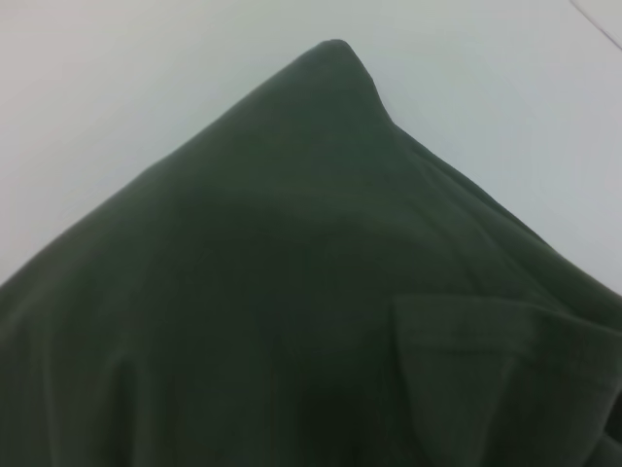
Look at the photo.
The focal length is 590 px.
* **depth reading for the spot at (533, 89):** 326 millimeters
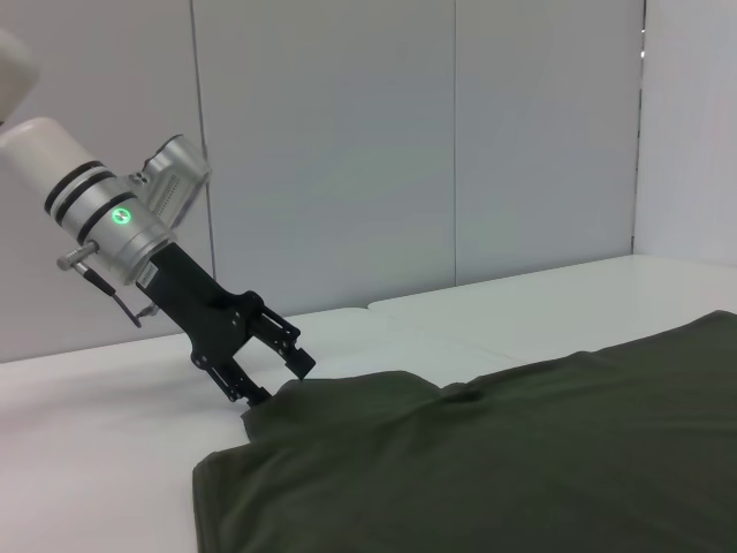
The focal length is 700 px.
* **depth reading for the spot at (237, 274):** 903 millimeters
